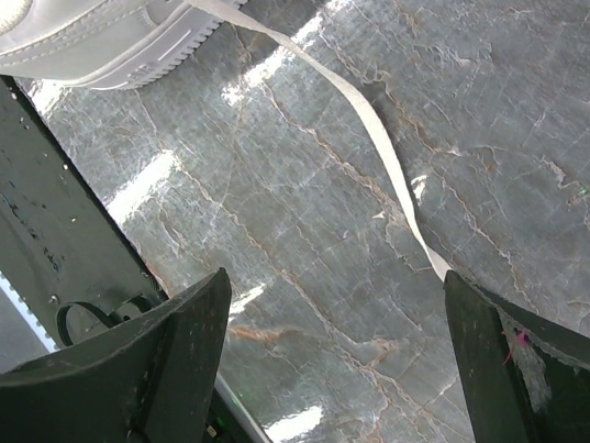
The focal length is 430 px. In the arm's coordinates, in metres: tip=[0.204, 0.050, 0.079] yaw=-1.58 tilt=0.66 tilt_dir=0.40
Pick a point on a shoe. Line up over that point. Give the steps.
Shoe: pixel (78, 23)
Spot straight below the gripper: (380, 231)
Error right in the picture ≈ -0.094 m
Error up in the picture ≈ 0.089 m
Picture right, in the arm's axes = (cos(yaw), sin(yaw)) = (cos(-1.58), sin(-1.58)) = (-0.009, -1.000)
Picture up, in the arm's axes = (-sin(yaw), cos(yaw)) = (1.000, -0.009)
Move = error right × picture right + error up × picture up = -0.094 × (-0.009, -1.000) + 0.089 × (1.000, -0.009) = (0.090, 0.093) m
Goal = tip + move = (0.204, 0.050) + (0.090, 0.093) = (0.294, 0.143) m
Distance to move = √(0.090² + 0.093²) = 0.129 m
Lined up before moving (within 0.02 m)? 0.129 ≥ 0.02, so no
